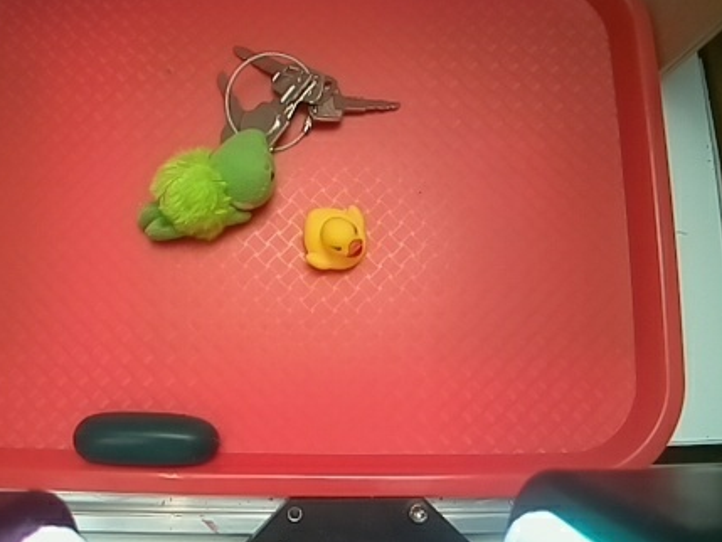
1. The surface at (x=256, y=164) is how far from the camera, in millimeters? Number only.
270
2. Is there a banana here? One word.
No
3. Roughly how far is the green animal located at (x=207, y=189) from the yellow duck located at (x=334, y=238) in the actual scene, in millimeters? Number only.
65
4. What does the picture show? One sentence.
A red tray holds a yellow rubber duck, a green plush toy next to keys on a ring, and a dark rounded oblong object.
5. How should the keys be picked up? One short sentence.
Grip the metal ring and lift slowly, as the plush toy may be attached.
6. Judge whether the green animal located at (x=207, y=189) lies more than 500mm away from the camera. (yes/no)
No
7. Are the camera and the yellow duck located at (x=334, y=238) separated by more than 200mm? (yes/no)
Yes
